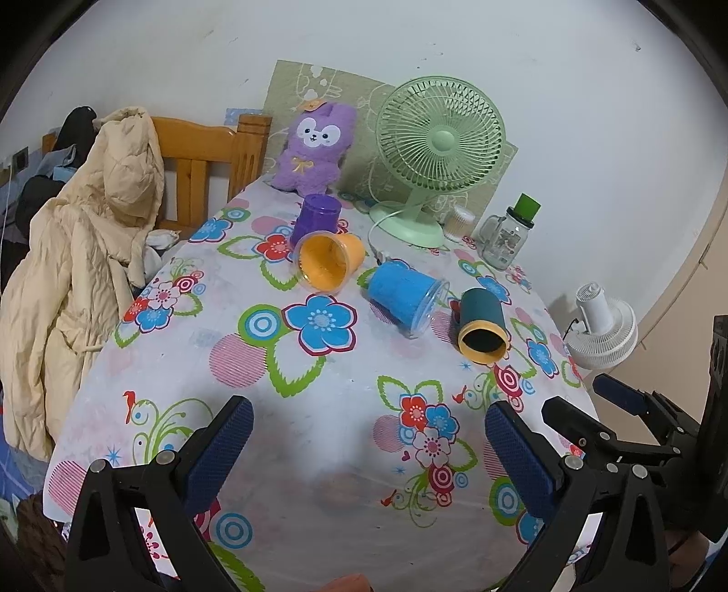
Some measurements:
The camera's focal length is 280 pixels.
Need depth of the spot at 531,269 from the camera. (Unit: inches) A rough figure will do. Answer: ~30 inches.
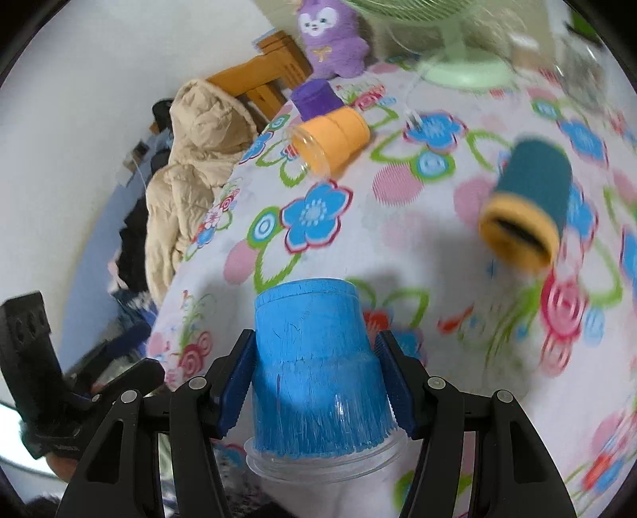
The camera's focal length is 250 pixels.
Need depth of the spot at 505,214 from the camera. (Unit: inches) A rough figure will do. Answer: ~5 inches.
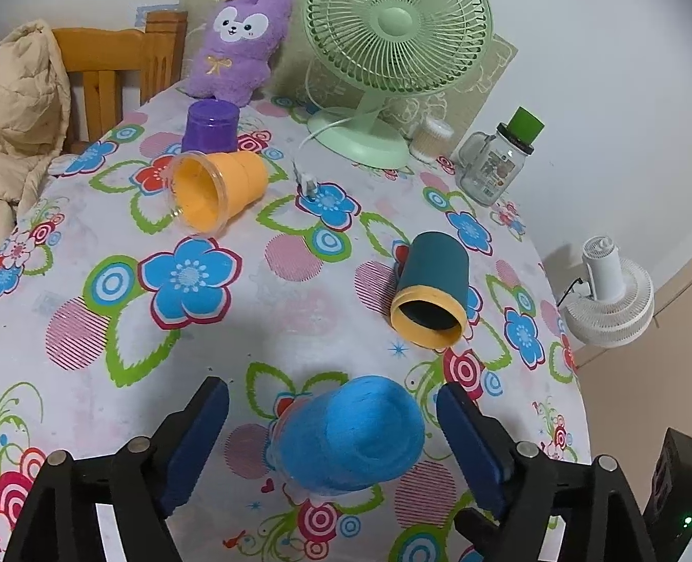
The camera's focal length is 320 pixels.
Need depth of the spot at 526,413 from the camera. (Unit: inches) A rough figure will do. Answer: ~11 inches.
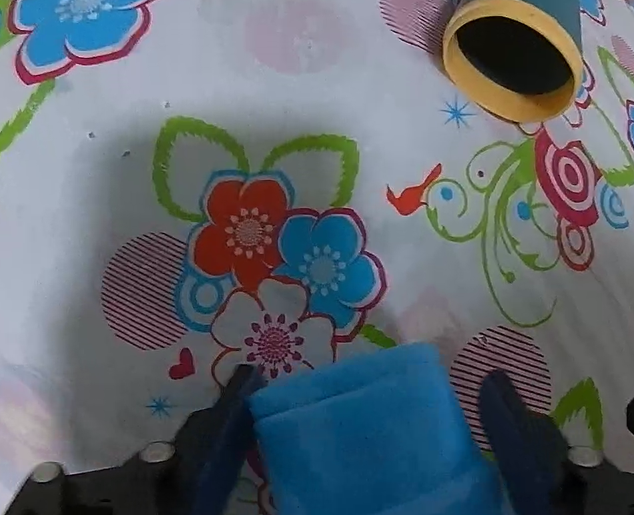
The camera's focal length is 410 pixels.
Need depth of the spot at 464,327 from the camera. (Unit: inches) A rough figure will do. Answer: ~6 inches.
